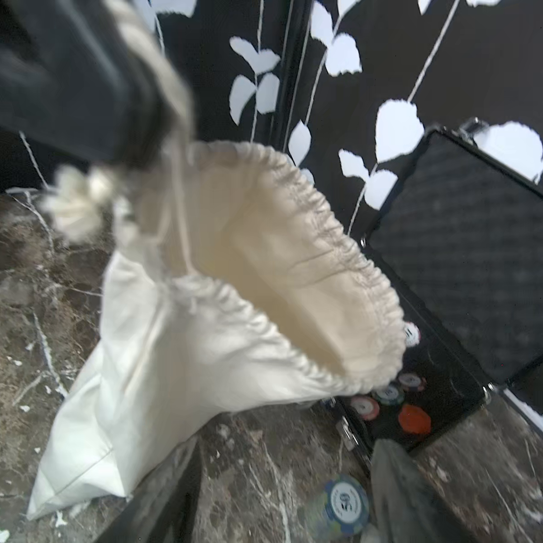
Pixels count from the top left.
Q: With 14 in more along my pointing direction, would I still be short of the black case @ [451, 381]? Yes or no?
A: No
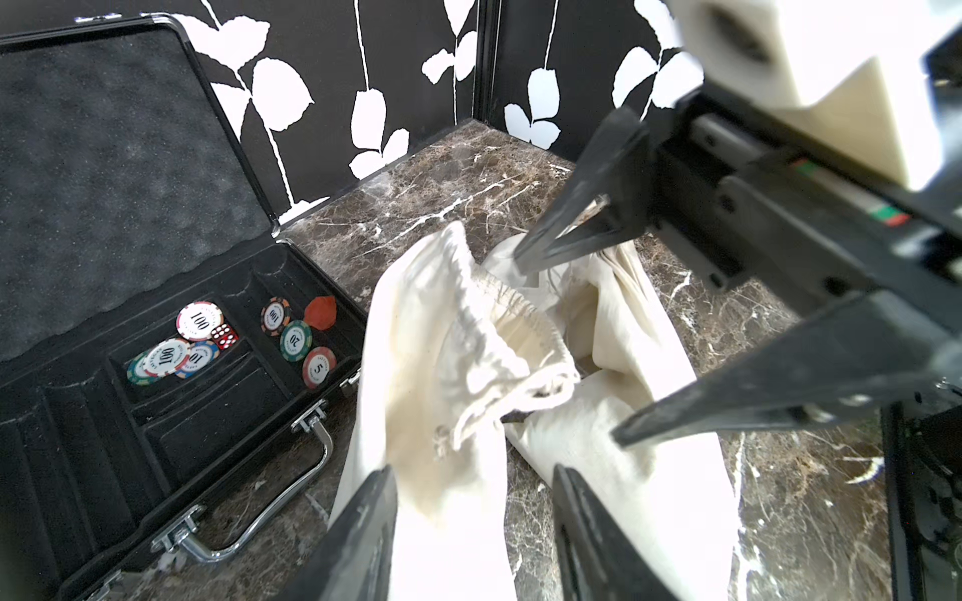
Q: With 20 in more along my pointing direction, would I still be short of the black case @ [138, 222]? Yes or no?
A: No
